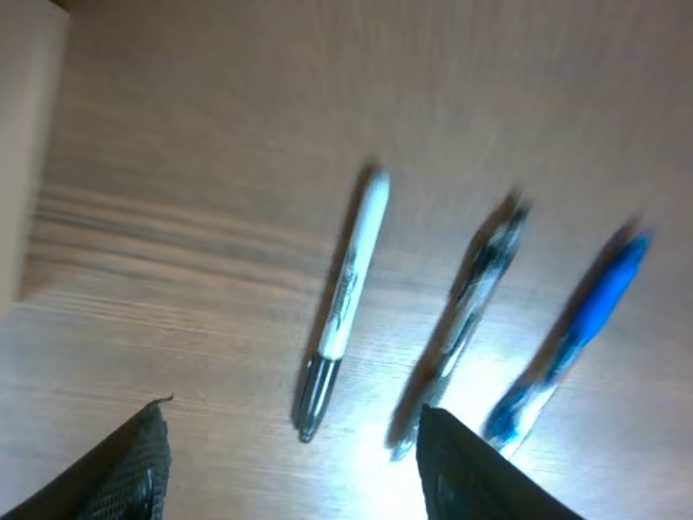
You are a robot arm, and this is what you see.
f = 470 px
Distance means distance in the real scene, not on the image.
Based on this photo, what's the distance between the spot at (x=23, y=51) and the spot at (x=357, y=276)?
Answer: Somewhere around 16.7 cm.
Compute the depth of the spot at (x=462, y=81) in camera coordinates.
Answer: Roughly 20.7 cm.
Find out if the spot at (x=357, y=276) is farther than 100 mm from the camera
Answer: yep
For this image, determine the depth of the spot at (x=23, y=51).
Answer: Estimated at 17.4 cm.
